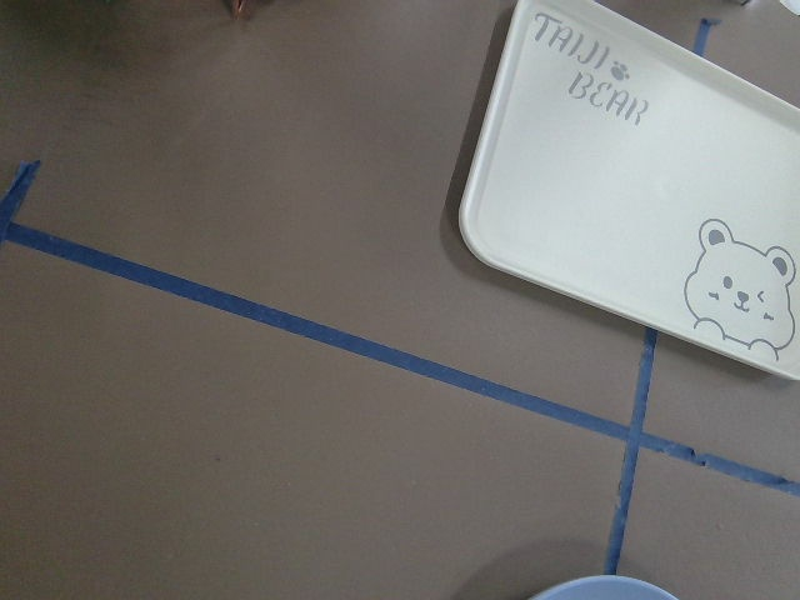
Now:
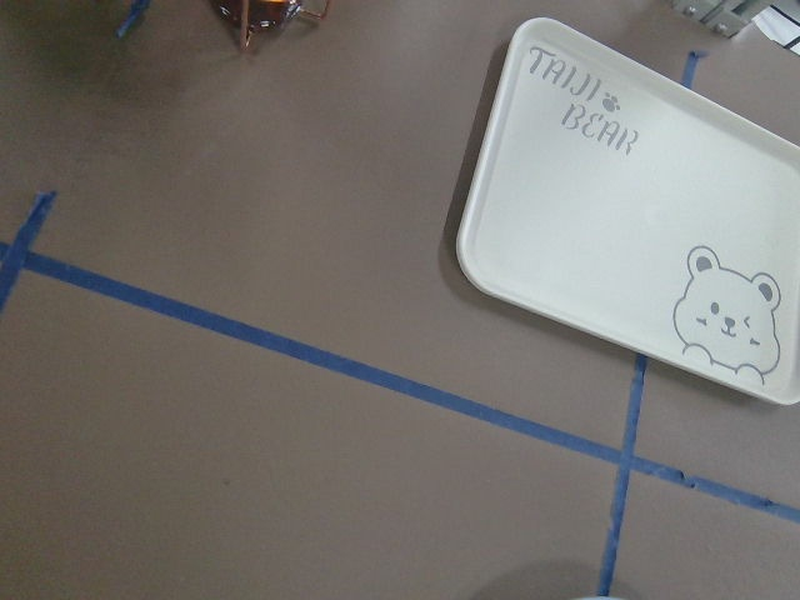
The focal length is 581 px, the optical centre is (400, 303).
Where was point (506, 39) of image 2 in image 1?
[510, 5]
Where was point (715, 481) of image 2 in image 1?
[728, 460]
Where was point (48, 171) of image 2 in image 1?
[33, 140]
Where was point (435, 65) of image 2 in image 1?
[435, 30]
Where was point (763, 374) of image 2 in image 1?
[777, 349]
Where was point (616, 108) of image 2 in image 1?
[626, 76]
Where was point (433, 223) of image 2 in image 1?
[433, 193]
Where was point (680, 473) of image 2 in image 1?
[691, 450]
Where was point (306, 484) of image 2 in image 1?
[303, 462]
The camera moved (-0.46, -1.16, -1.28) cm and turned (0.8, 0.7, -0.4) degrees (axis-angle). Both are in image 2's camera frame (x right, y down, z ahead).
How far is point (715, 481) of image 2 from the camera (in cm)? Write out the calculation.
Match in image 1: (728, 460)
Lens distortion: small
With the camera's turn undone = (728, 460) rotated by (-0.8, -0.7, 0.4) degrees = (719, 470)
Shift in y = 470 - 481 = -11 px
Pixels from centre = 470 - 303 = 167 px
Depth = (focal length * move down - pixels from centre * move ahead) / shift = (581 * (-1.16) - 167 * (-1.28)) / (-11) = (-673.96 - (-213.76)) / (-11) = -460.2 / (-11) = 41.8 cm
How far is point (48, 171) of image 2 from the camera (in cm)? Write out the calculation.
Match in image 1: (33, 140)
Lens distortion: small
With the camera's turn undone = (33, 140) rotated by (-0.8, -0.7, 0.4) degrees = (26, 145)
Shift in y = 145 - 171 = -26 px
Pixels from centre = 145 - 303 = -158 px
Depth = (focal length * move down - pixels from centre * move ahead) / shift = (581 * (-1.16) - (-158) * (-1.28)) / (-26) = (-673.96 - 202.24) / (-26) = -876.2 / (-26) = 33.7 cm
